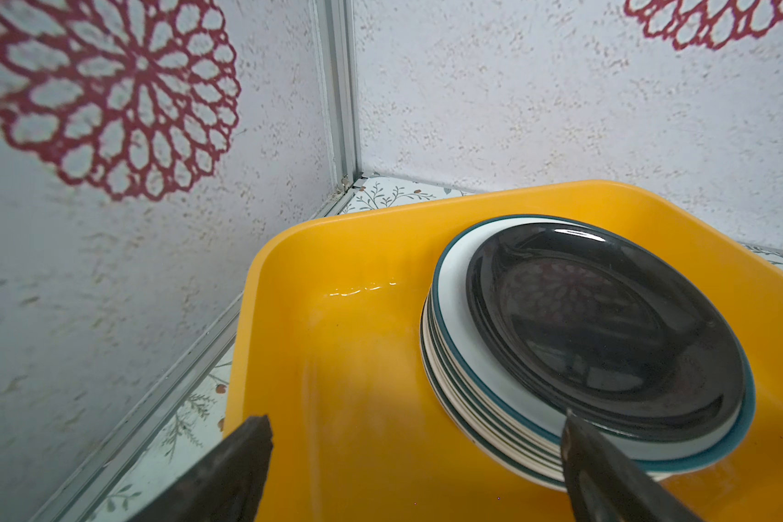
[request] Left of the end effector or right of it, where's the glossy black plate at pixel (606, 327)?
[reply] Right.
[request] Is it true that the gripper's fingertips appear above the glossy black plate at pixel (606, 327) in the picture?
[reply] No.
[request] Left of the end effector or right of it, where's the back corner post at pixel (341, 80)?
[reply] Left.
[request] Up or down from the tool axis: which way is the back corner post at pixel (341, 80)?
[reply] Up.
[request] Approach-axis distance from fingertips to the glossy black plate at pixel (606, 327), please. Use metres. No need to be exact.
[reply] 0.09 metres.
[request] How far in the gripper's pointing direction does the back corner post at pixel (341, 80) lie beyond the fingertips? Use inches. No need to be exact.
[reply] 16 inches.
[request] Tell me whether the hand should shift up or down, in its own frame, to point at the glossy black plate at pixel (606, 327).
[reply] Down.
